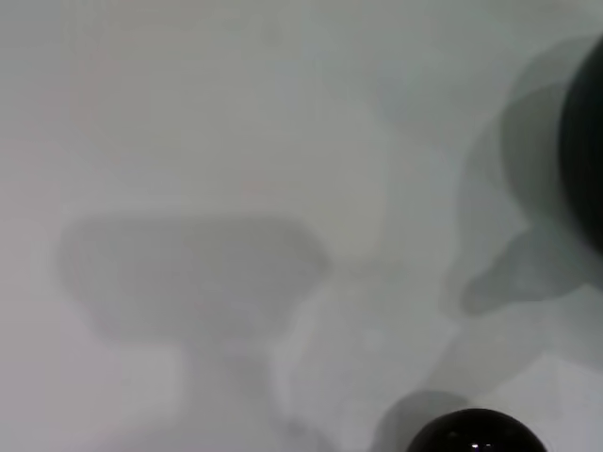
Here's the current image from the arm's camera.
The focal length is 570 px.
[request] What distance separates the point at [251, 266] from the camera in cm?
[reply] 23 cm
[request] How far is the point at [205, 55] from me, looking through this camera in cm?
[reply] 26 cm
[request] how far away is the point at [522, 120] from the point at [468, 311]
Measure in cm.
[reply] 9 cm
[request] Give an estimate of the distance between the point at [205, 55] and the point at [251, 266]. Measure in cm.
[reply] 10 cm
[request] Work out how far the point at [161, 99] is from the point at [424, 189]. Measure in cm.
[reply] 12 cm
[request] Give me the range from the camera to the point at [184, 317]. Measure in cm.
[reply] 22 cm
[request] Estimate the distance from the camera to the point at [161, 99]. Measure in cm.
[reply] 25 cm
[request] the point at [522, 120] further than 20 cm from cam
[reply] yes
